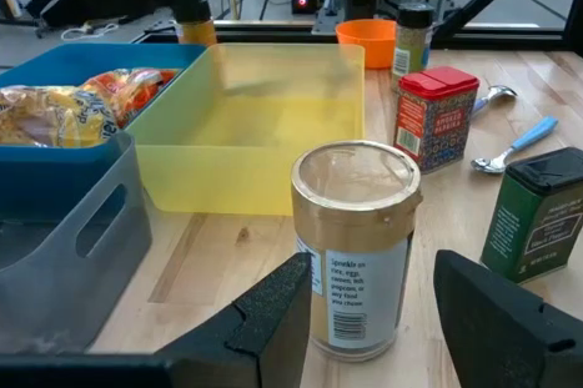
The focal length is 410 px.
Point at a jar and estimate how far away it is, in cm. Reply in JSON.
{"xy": [353, 250], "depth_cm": 17.5}
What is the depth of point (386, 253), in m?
0.178
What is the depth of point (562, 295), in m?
0.268
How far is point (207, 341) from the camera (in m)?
0.061
